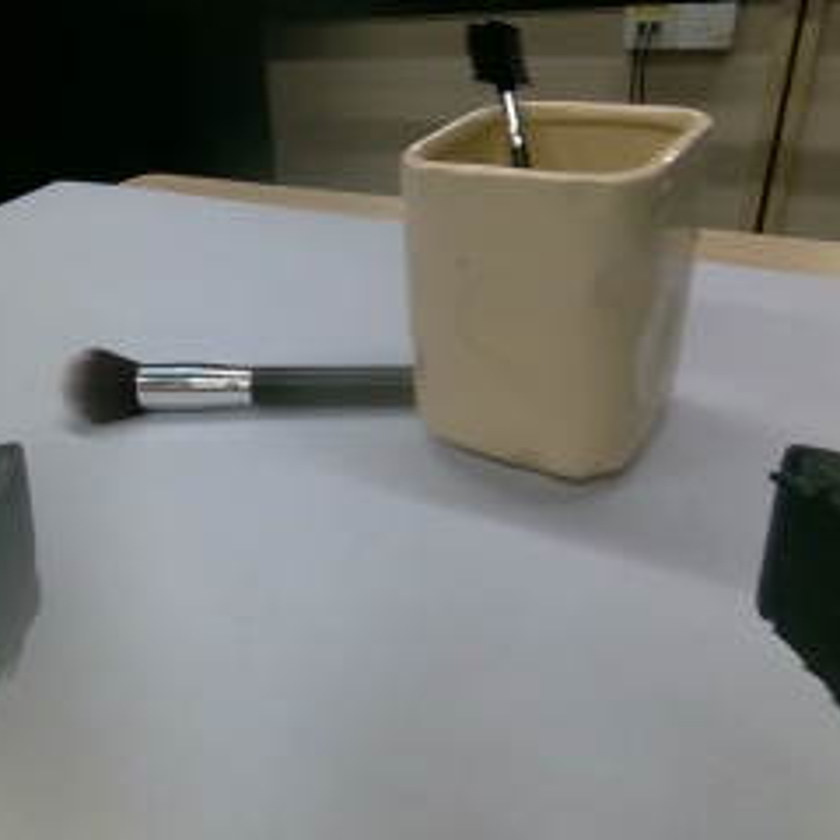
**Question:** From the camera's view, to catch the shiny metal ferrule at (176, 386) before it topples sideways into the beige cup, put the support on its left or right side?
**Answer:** right

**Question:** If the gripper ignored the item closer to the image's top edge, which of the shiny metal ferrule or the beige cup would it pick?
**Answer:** the shiny metal ferrule

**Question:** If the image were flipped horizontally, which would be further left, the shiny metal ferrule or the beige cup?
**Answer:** the beige cup

